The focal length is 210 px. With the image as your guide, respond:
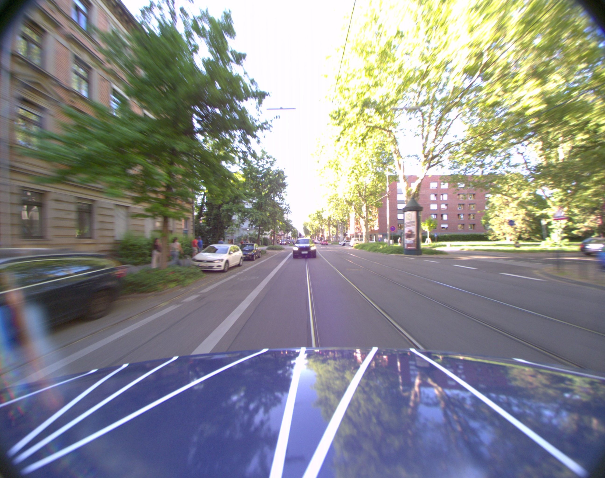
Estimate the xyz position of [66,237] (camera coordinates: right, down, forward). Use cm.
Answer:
(-1075, -19, 961)

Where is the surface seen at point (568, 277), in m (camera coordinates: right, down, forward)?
(10.53, 1.42, 8.45)

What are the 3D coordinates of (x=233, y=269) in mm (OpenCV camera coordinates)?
(-4334, 1738, 13024)

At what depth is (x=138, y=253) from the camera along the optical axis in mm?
11914

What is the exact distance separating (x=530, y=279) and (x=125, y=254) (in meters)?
19.2

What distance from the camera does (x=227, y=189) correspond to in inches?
372

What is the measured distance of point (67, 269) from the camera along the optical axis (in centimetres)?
410

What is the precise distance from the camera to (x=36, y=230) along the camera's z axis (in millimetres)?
9417

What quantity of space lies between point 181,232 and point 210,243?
23.9ft

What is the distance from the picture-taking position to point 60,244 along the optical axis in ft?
30.8

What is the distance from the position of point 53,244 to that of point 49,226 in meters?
0.75

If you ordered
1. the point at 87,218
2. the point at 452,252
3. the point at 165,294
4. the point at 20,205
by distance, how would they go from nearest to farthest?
the point at 165,294 → the point at 20,205 → the point at 87,218 → the point at 452,252

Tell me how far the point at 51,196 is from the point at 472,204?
3258 inches

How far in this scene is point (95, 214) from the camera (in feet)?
36.3

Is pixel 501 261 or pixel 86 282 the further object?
pixel 501 261

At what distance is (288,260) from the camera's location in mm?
17102

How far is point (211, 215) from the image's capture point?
24.6 m

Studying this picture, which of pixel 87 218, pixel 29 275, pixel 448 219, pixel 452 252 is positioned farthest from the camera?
pixel 448 219

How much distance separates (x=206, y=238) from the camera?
2441 centimetres

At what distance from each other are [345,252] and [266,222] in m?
10.3

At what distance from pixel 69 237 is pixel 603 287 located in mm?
20392

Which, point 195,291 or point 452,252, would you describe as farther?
point 452,252
